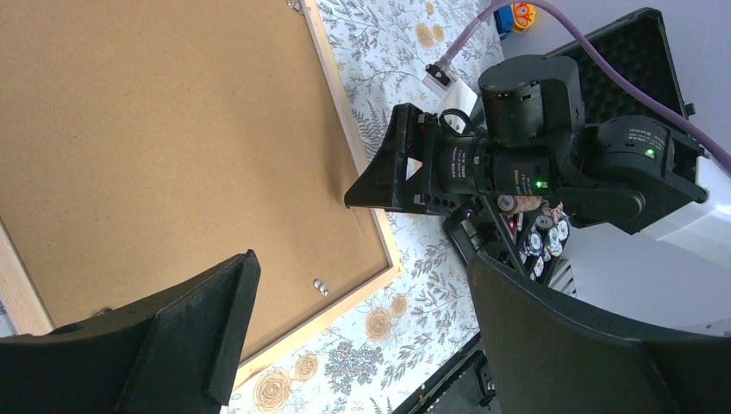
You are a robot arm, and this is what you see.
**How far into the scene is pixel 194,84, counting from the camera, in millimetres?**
338 mm

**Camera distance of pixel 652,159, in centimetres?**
26.6 cm

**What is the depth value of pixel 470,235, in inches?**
22.2 in

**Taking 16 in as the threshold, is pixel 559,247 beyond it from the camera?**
Yes

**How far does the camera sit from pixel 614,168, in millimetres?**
272 mm

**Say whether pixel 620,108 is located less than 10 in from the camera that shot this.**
No

